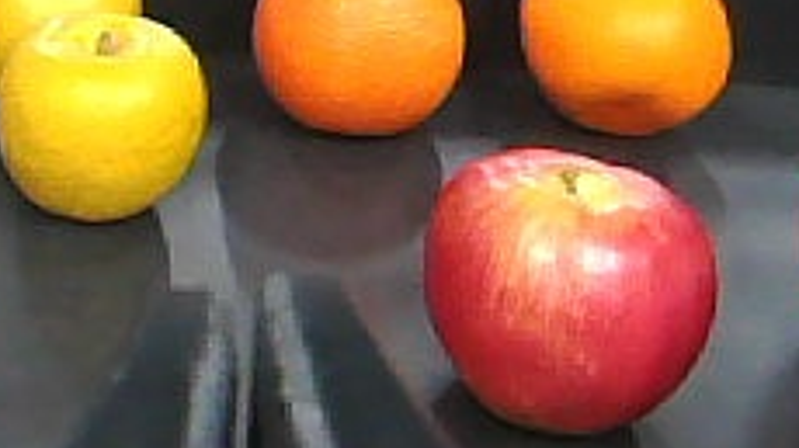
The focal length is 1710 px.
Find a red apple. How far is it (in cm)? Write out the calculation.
Position in the image: (567, 265)
Endpoints: (424, 265), (711, 323)
Size in pixels = √((711 - 424)² + (323 - 265)²) = 293 px
Actual size ≈ 9.5 cm
Distance from the camera = focal length × actual size / size in pixels = 1710 × 9.5 / 293 = 55.4 cm
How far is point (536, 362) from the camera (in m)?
0.555
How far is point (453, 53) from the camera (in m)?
0.764
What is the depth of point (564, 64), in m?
0.777
